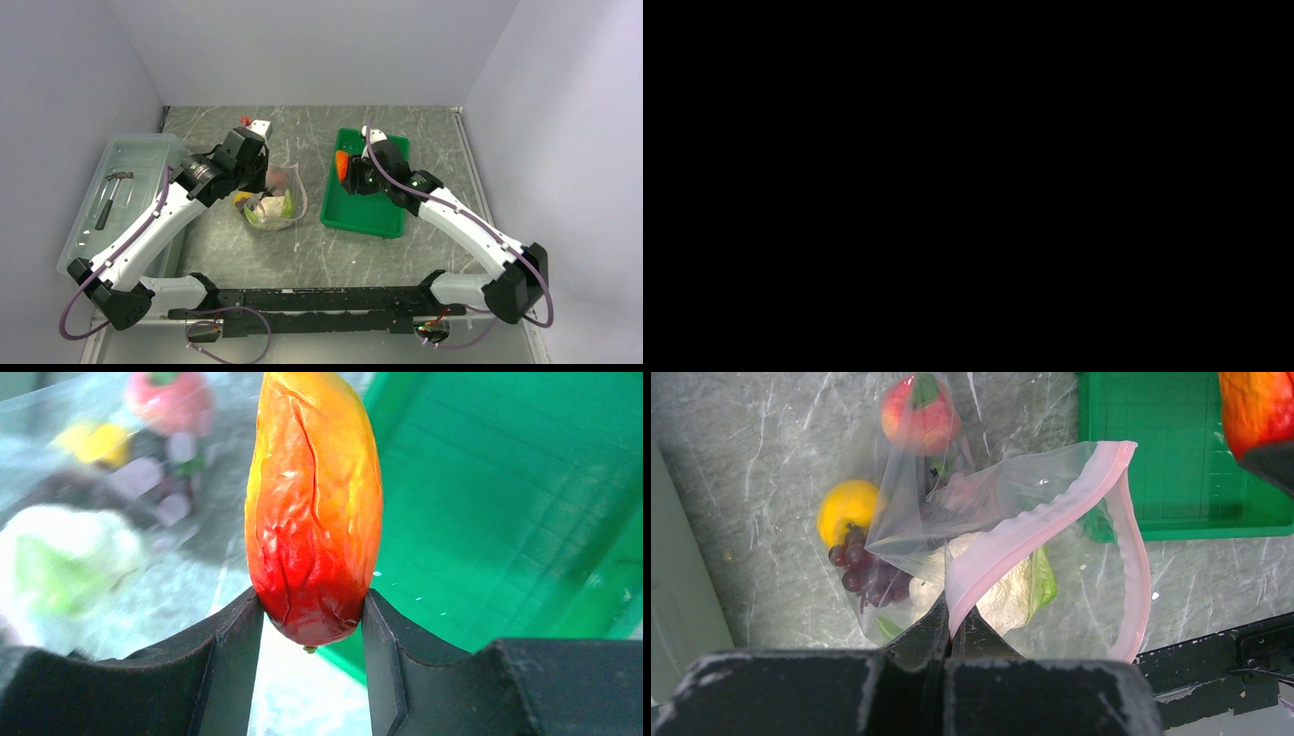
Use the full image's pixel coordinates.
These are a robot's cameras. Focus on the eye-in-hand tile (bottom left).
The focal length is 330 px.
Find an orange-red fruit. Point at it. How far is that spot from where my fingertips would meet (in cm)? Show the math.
Where the fingertips would meet: at (314, 594), depth ~ 14.9 cm
Orange-red fruit: at (315, 509), depth ~ 11.1 cm
Forward = object depth - fingertip depth = 11.1 - 14.9 = -3.8 cm
Right of the fingertips ~ 0.2 cm
Down from the fingertips ~ -3.3 cm
Distance = sqrt(forward**2 + right**2 + down**2) = sqrt((-3.8)**2 + 0.2**2 + (-3.3)**2) = 5.0 cm
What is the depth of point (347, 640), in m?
0.299
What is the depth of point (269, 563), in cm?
11.7
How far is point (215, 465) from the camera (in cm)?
36.9
